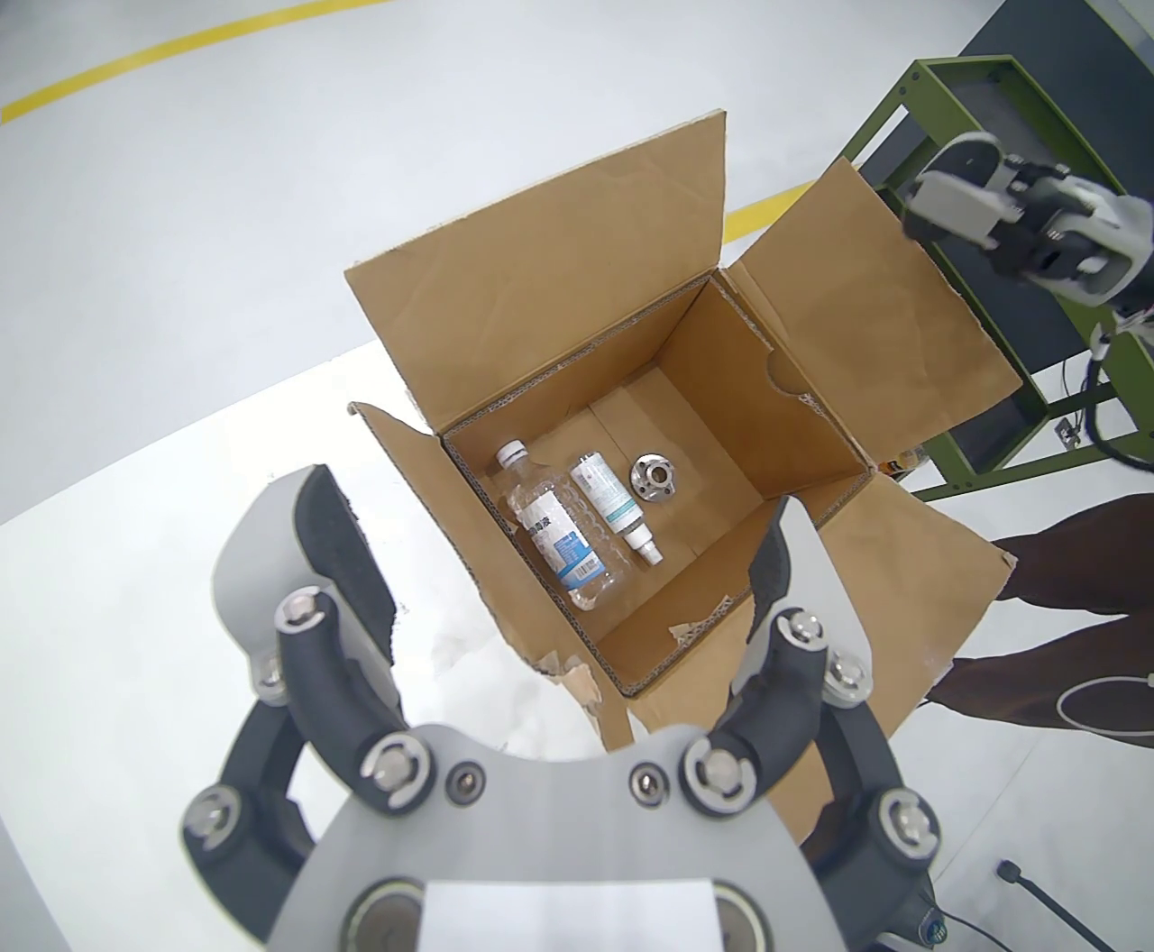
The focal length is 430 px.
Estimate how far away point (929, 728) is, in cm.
113.6
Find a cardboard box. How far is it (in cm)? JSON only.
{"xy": [571, 318], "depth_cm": 33.1}
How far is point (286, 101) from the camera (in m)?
1.250
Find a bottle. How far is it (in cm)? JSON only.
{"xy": [590, 474], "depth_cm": 46.1}
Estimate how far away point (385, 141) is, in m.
1.277
